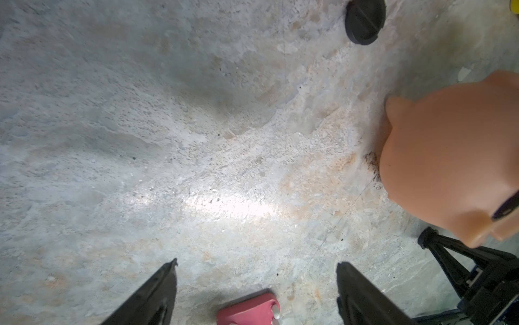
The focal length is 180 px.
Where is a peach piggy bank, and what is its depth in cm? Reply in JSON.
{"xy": [449, 157], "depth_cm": 13.2}
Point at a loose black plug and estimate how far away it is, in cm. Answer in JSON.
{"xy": [365, 21], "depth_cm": 14.7}
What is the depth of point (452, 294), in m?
0.42
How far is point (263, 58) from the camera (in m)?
0.14
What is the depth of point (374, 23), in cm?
14.9
